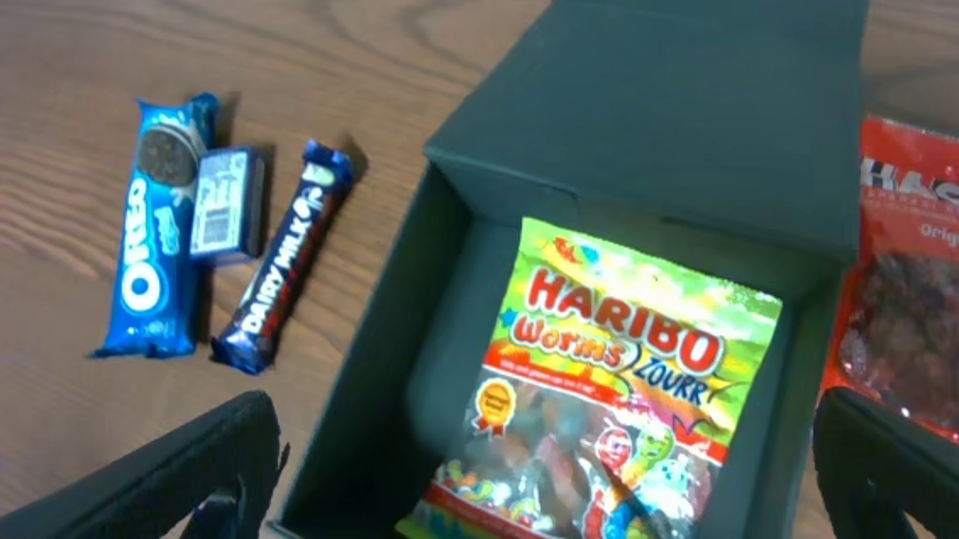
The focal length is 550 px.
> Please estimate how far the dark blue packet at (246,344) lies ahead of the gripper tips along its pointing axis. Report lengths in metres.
0.193 metres or so.
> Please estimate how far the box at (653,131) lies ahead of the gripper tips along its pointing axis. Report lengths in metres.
0.206 metres or so.
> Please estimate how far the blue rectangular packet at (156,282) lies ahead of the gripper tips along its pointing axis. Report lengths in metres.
0.220 metres or so.
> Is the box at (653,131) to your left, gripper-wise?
no
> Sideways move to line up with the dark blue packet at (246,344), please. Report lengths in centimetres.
Around 17.3 centimetres left.
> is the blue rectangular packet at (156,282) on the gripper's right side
no
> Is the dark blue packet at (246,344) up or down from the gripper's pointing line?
The gripper should go down.
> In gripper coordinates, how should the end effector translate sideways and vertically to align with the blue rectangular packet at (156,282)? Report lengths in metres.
It's 0.237 metres left and 0.097 metres down.
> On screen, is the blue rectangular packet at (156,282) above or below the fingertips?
In the shot, the blue rectangular packet at (156,282) is above the fingertips.
